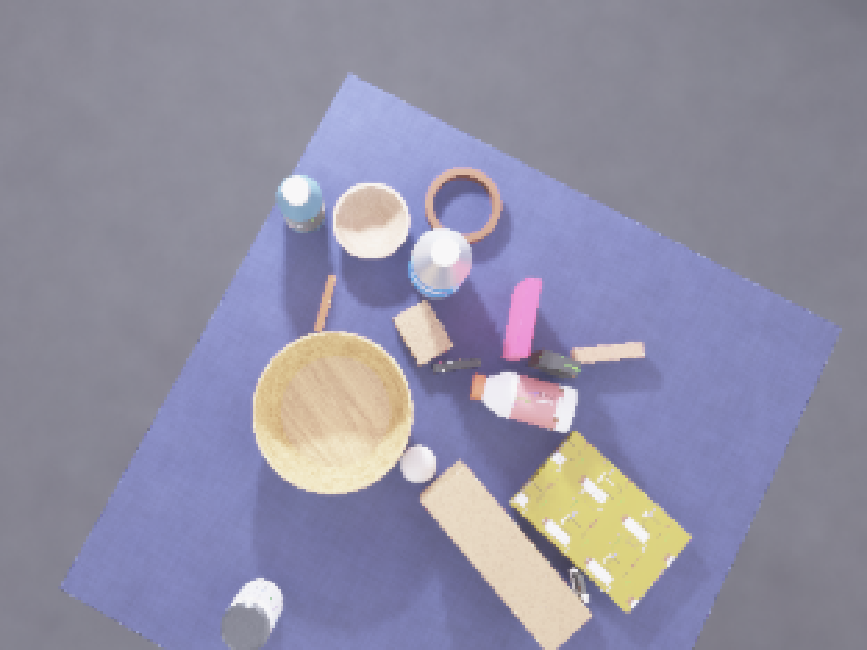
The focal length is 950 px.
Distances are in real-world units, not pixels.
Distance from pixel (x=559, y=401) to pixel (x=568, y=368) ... 52 mm
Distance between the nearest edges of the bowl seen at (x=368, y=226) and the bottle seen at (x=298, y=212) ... 13 mm
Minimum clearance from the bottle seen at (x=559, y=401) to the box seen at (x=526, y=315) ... 17 mm
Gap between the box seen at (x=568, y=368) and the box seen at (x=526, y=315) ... 17 mm
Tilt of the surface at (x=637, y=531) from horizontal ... 0 deg
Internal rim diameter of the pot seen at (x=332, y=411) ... 180 mm
